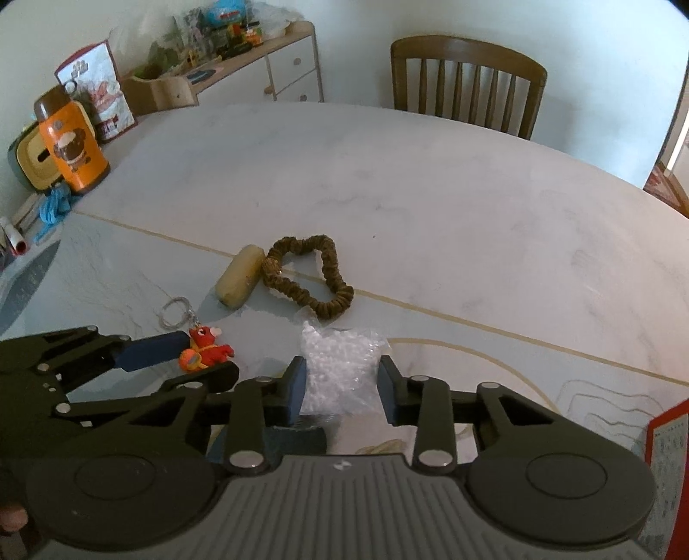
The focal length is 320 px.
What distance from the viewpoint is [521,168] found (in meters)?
0.31

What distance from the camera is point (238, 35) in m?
0.71

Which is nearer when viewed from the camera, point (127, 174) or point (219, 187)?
point (219, 187)

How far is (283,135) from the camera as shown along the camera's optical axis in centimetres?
38.3

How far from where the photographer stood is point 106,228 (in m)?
0.32

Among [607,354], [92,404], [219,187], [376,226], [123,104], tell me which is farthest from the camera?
[123,104]

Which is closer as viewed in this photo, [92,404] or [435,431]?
[435,431]

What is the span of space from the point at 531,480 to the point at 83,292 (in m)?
0.38

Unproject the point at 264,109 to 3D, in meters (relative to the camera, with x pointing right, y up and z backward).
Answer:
(-0.123, 0.283, -0.447)

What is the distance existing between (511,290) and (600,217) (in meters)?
0.17

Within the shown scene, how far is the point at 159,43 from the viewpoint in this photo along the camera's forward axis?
1.919 ft

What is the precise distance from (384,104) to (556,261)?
1.00m

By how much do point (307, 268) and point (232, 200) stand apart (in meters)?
0.13

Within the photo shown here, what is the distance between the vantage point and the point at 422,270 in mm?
237

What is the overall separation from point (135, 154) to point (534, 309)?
599 mm

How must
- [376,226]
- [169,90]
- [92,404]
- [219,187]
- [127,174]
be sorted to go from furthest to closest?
1. [169,90]
2. [127,174]
3. [219,187]
4. [376,226]
5. [92,404]

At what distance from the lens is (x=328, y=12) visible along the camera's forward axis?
776 mm

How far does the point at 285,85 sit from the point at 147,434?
1.00m

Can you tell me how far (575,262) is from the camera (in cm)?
22.7

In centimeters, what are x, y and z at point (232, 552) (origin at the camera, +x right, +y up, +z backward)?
(-1.6, -3.8, -3.2)

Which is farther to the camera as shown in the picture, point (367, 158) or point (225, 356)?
point (367, 158)

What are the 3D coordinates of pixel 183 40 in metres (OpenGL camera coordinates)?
(-0.464, 0.725, -0.650)

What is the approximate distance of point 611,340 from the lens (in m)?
0.18
